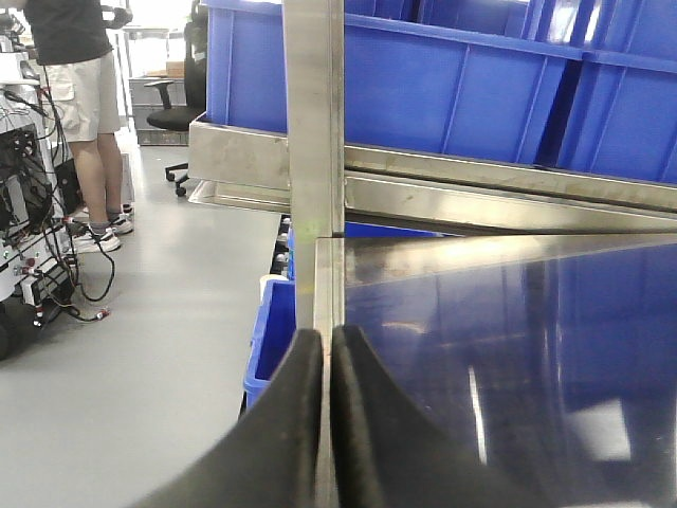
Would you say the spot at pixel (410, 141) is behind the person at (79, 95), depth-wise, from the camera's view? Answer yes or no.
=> No
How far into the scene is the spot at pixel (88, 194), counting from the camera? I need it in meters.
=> 2.59
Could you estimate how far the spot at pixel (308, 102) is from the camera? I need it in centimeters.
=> 58
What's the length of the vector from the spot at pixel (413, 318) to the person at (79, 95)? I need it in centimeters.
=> 239
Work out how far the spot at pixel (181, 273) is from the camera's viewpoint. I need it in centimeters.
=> 229
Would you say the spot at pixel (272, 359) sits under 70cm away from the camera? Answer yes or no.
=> No
